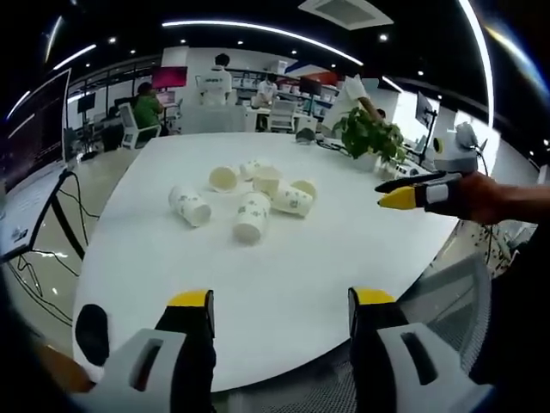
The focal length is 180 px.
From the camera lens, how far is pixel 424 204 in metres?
0.181

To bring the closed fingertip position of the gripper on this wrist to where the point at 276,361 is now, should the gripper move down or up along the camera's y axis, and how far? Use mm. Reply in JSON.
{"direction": "down", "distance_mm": 156}

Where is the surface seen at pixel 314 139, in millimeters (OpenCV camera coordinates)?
(219, -422, 1085)

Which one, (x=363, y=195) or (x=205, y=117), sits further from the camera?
(x=205, y=117)

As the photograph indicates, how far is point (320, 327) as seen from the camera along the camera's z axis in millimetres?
226

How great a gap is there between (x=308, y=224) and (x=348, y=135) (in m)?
0.610

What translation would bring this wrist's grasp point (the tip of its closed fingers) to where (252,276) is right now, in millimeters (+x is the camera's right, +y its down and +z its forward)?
(-45, 68, 165)

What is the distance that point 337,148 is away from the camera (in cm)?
110.7

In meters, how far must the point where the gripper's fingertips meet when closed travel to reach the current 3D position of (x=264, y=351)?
0.159

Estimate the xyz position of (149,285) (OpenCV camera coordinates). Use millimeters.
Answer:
(-221, 132, 224)

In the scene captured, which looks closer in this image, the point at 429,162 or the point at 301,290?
the point at 301,290

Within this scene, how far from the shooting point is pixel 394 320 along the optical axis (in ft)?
0.204

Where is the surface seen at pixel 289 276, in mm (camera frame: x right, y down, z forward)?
(15, 123, 301)

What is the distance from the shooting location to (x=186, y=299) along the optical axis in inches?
3.21

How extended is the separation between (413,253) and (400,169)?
561 mm

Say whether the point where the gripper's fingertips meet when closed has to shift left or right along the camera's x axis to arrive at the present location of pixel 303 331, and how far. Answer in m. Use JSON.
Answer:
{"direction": "right", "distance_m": 0.037}

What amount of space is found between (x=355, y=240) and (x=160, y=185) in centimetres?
57.0

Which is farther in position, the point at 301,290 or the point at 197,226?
the point at 197,226

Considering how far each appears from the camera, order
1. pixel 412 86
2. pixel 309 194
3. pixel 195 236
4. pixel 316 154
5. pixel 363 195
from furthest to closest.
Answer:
pixel 412 86
pixel 316 154
pixel 363 195
pixel 309 194
pixel 195 236

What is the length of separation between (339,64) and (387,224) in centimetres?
615.0

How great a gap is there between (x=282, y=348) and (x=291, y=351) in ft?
0.046

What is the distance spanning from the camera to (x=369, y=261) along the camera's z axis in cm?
35.1

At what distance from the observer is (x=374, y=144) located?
751mm

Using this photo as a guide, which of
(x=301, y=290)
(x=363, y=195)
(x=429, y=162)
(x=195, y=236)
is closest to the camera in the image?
(x=301, y=290)

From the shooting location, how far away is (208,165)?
61.6 cm

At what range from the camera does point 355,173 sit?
2.609 feet

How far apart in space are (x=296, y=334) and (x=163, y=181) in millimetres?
548
